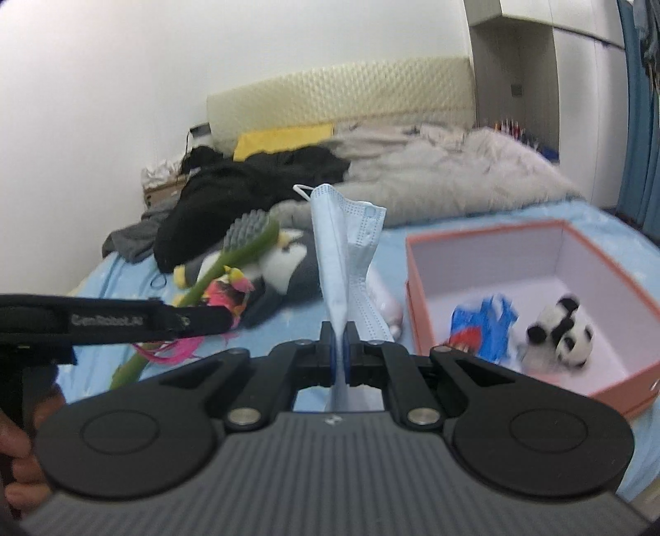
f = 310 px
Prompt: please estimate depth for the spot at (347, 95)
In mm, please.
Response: roughly 1801mm

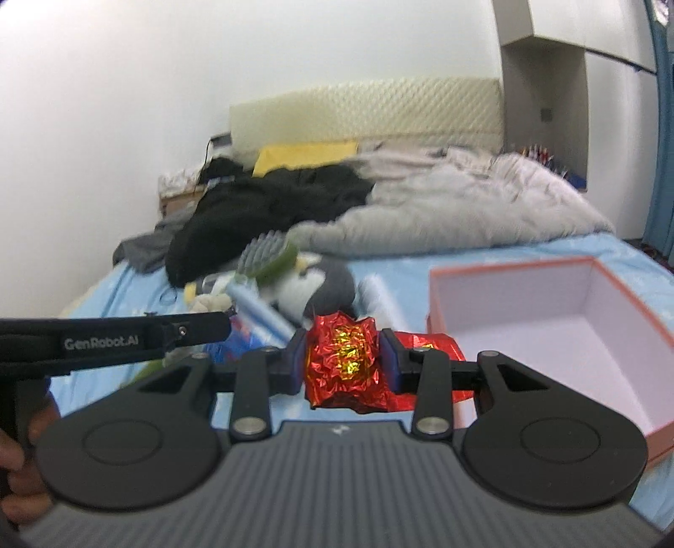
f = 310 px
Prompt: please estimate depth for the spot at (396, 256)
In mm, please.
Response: roughly 748mm

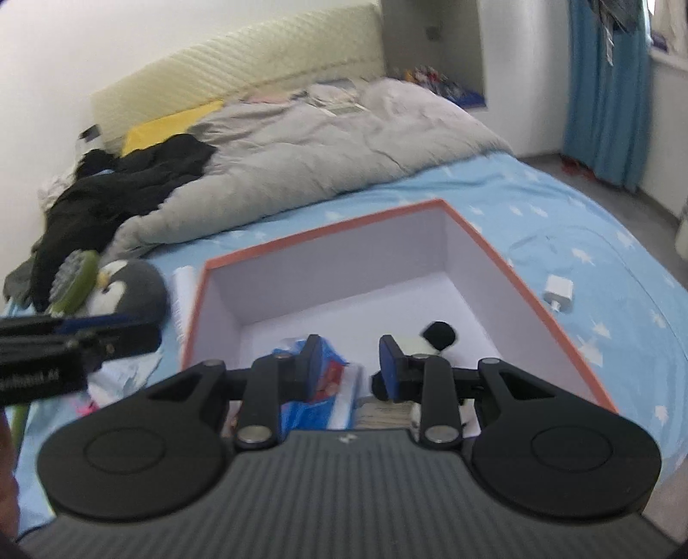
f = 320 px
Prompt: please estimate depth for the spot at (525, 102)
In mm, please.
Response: roughly 1523mm

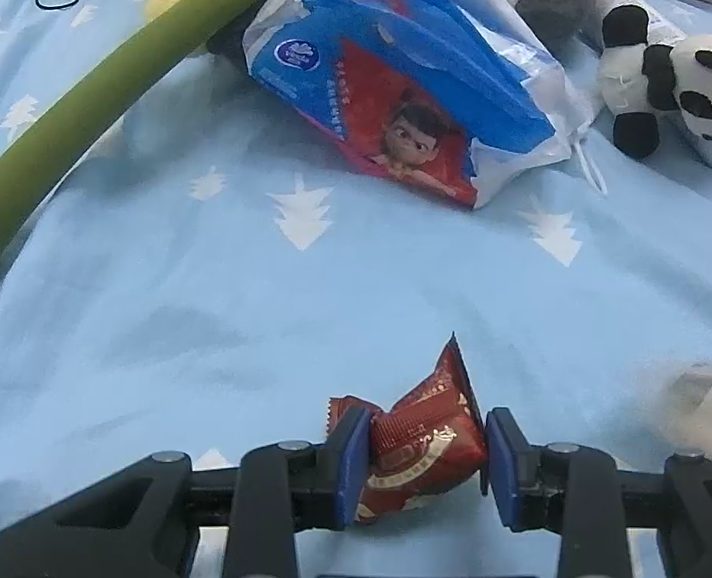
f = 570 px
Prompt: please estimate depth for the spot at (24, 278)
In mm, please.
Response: roughly 205mm

